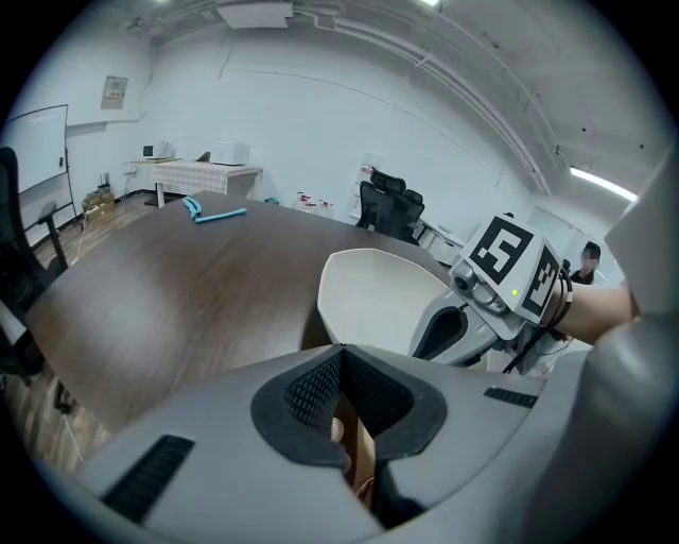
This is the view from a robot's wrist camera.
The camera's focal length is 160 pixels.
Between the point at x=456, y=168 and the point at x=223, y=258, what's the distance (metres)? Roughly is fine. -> ~3.63 metres.
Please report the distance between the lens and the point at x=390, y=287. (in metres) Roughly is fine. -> ~0.36 metres.
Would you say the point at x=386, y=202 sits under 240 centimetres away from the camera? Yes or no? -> Yes.
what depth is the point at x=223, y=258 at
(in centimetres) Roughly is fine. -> ~30 centimetres.
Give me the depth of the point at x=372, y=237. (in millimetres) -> ~715 millimetres.
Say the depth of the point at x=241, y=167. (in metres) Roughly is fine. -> ~1.57 metres.
